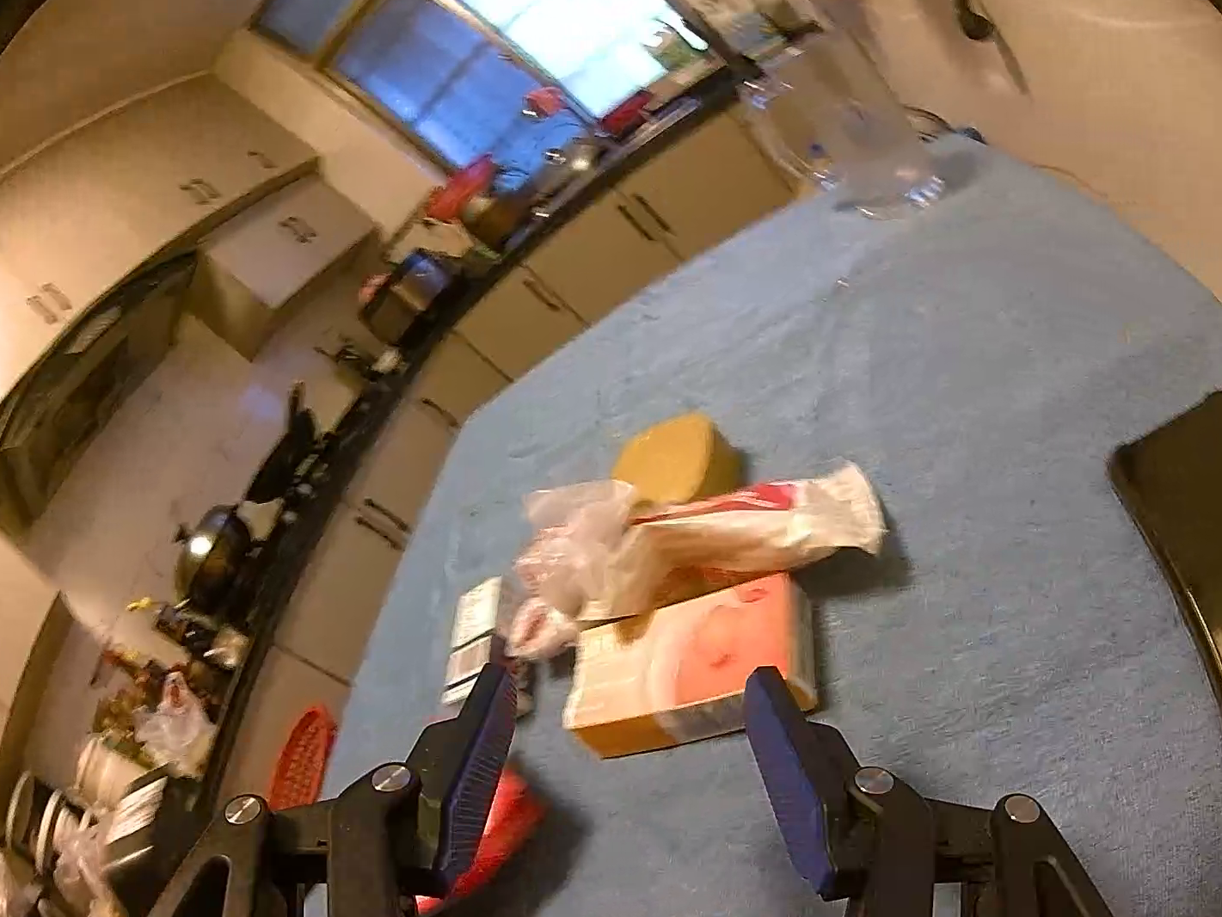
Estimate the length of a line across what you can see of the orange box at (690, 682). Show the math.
Real size ≈ 5.5 cm
Edges: (670, 605), (705, 737)
Apparent size = √((705 − 670)² + (737 − 605)²) = 137 px
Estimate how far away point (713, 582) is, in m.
0.212
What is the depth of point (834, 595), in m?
0.194
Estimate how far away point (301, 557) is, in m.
0.994
